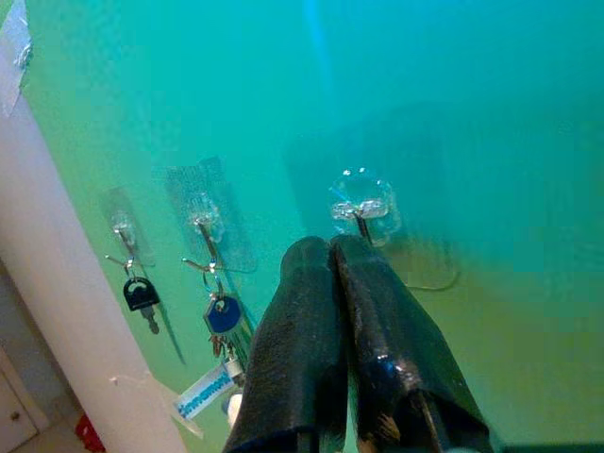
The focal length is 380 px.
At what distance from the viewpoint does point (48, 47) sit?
23.2 centimetres

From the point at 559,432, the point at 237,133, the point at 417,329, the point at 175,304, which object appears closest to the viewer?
the point at 417,329

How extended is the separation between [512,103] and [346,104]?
0.04 meters

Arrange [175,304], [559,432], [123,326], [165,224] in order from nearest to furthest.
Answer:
1. [559,432]
2. [165,224]
3. [175,304]
4. [123,326]

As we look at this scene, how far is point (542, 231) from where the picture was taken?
0.287 ft

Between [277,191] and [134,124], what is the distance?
4.06 inches

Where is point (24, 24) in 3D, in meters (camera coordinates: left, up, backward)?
(0.176, 0.126, -0.241)

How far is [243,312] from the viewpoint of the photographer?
0.19 meters

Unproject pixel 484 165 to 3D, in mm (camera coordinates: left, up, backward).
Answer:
(-43, 13, -90)

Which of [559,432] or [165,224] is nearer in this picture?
[559,432]

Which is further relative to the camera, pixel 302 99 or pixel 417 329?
pixel 302 99

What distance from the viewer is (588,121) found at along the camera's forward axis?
0.07 meters

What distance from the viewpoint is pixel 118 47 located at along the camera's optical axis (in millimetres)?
179

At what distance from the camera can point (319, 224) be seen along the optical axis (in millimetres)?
134

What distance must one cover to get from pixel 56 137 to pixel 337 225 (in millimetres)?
263

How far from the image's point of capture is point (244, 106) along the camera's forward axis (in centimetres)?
13.6

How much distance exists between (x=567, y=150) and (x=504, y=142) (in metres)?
0.01

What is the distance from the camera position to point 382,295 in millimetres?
72

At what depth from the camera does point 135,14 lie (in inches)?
6.28

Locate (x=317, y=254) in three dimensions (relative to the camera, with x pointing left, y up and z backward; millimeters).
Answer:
(-3, -7, -87)

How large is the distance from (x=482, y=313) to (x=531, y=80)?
0.06 meters

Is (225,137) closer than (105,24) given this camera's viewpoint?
Yes

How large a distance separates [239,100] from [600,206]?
11.0cm
